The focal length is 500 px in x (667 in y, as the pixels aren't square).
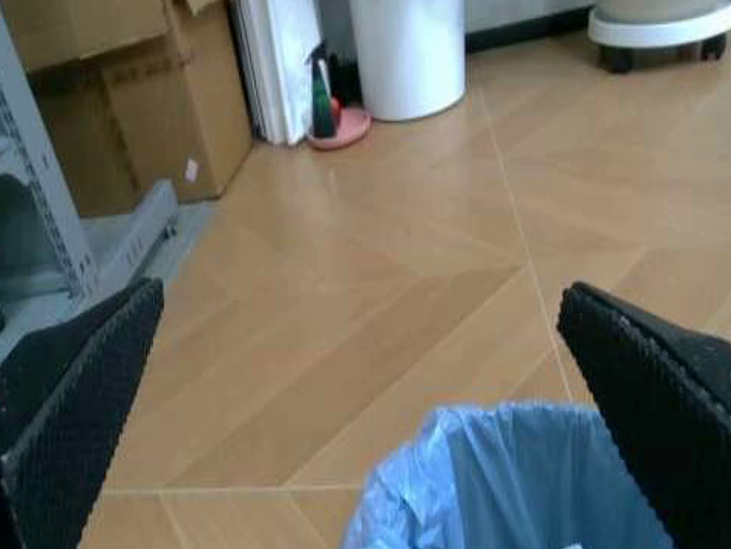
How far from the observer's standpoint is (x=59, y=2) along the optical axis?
1225 mm

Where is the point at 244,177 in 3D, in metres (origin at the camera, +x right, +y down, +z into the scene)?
(-0.382, -0.229, 1.543)

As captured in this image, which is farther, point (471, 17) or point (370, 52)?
point (471, 17)

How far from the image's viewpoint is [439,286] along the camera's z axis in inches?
38.00

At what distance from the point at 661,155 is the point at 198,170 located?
46.23 inches

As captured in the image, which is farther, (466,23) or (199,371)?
(466,23)

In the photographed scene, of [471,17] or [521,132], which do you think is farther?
[471,17]

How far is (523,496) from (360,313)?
1.864ft

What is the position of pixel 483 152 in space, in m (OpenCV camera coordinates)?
(0.310, -0.241, 1.356)

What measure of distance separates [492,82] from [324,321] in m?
1.091

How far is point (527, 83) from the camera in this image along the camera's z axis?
5.481ft

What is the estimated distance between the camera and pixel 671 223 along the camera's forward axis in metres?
0.984

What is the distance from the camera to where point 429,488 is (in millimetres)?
361

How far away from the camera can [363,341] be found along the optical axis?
887mm

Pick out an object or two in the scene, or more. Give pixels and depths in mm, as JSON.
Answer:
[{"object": "bin", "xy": [526, 520], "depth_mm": 404}]

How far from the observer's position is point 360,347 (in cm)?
87.5

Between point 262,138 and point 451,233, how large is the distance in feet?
2.996

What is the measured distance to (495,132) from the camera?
56.72 inches
